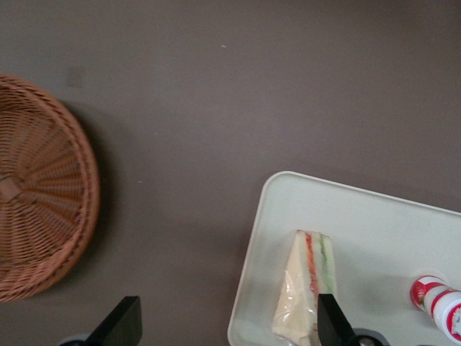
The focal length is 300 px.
lateral delta fingertips to the wrapped triangular sandwich
A) right: 0.08 metres
B) left: 0.08 metres
A)

To reach the red lid, how far do I go left or right, up or down, forward or back?
A) left: 0.23 metres, up: 0.10 metres, forward: 0.15 metres
B) right: 0.23 metres, up: 0.10 metres, forward: 0.15 metres
C) left: 0.23 metres, down: 0.10 metres, forward: 0.15 metres
D) right: 0.23 metres, down: 0.10 metres, forward: 0.15 metres
D)

Teleop check: in the wrist view, should I jog up or down to line up with the wrapped triangular sandwich, and how far?
A) down: 0.10 metres
B) up: 0.10 metres
A)

Estimate how much forward motion is left before the fingertips draw level with the reddish-brown woven basket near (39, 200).
A) 0.26 metres
B) 0.16 metres
A)

